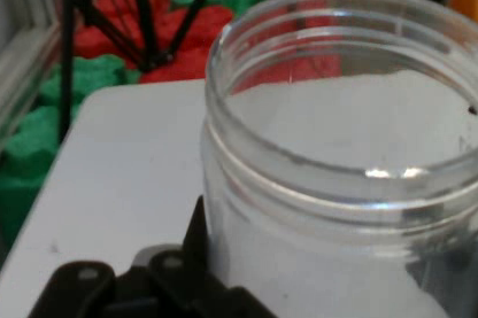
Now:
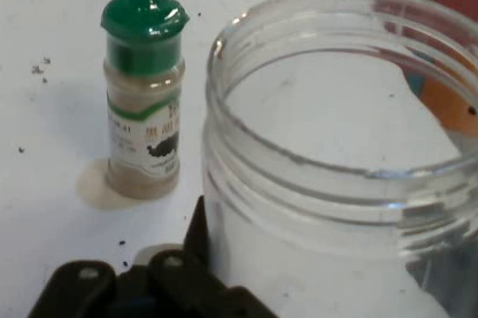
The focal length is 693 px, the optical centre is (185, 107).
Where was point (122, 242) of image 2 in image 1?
out of view
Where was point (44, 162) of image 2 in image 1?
out of view
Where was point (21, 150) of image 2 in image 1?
out of view
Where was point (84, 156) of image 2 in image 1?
out of view
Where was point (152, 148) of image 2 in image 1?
out of view
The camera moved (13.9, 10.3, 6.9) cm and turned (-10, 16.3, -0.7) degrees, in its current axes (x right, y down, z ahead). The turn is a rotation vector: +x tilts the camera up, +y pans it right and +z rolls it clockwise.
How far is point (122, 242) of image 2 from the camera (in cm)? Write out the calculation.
Same point in image 1: out of view, so can't triangulate
Estimated depth ≈ 33.5 cm
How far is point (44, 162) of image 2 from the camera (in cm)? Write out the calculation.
Same point in image 1: out of view, so can't triangulate
Estimated depth ≈ 37.5 cm
